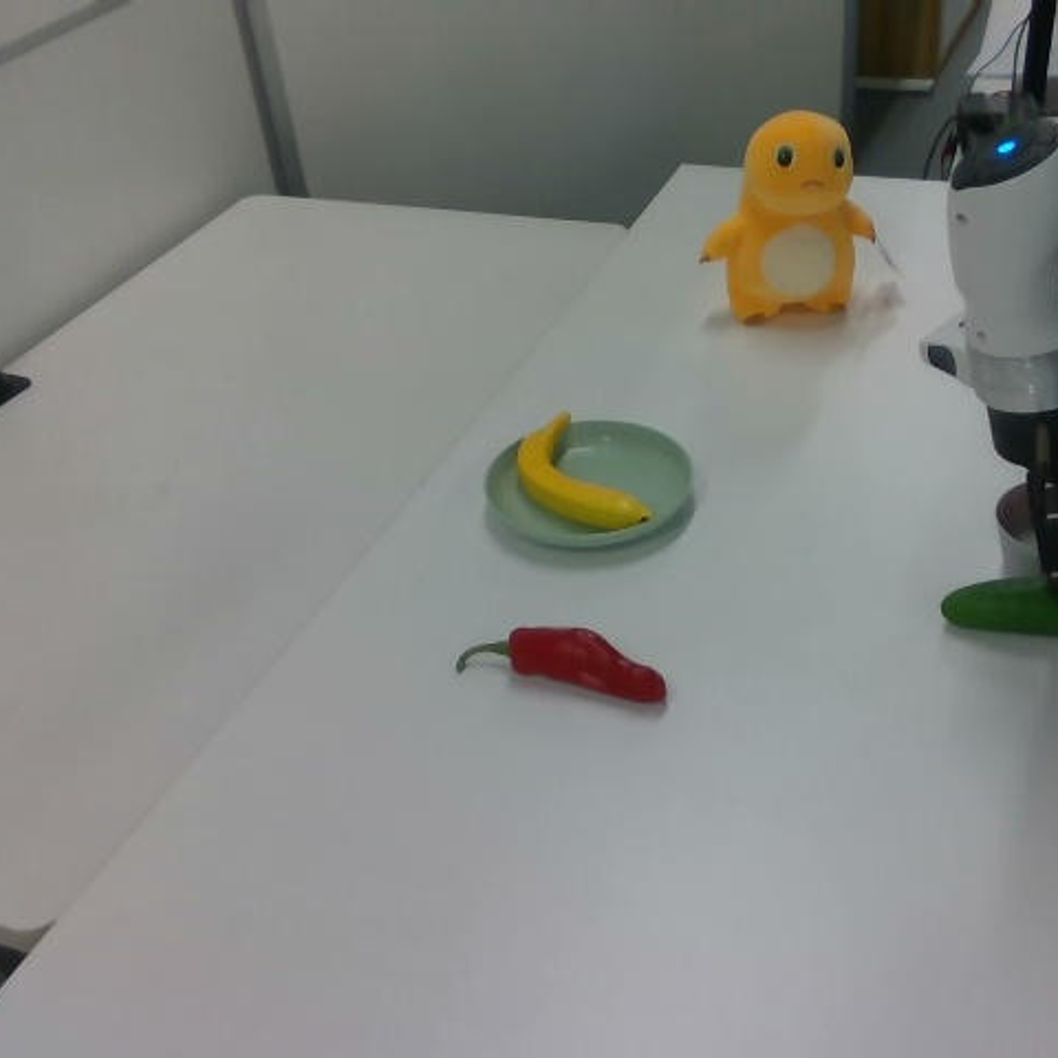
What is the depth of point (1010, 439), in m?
0.955
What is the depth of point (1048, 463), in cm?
95.3
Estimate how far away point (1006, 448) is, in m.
0.966
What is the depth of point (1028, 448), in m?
0.949
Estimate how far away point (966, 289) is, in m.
0.887
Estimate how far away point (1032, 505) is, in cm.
99.3
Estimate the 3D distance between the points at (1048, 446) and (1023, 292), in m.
0.132
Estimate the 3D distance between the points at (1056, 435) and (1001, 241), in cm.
16.3
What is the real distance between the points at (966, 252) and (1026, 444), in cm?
15.8
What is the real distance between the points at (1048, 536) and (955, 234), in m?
0.233
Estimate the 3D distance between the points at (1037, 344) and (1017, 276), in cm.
5.5
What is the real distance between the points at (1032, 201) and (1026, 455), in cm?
20.0
